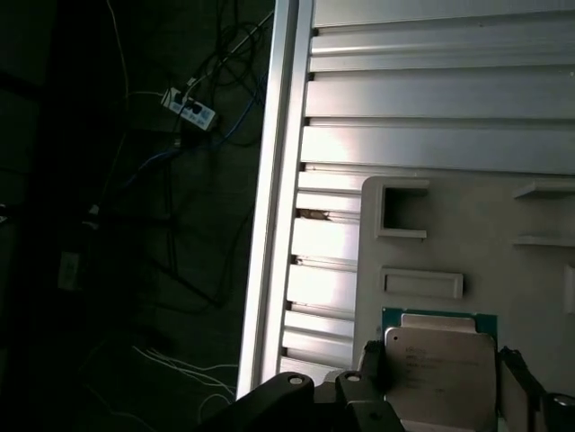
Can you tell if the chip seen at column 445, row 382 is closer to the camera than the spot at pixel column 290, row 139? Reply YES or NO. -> YES
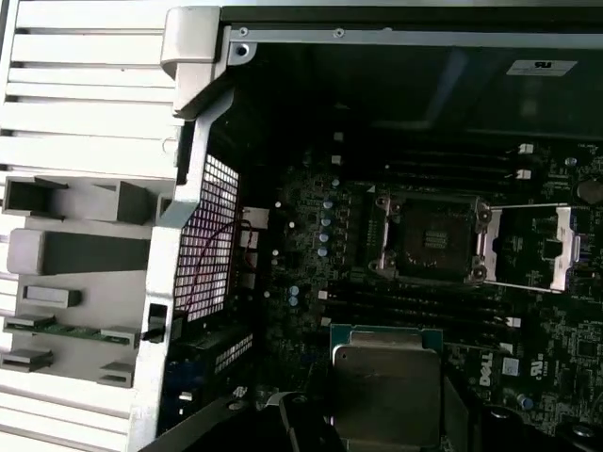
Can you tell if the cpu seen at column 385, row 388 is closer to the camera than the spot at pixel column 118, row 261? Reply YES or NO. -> YES
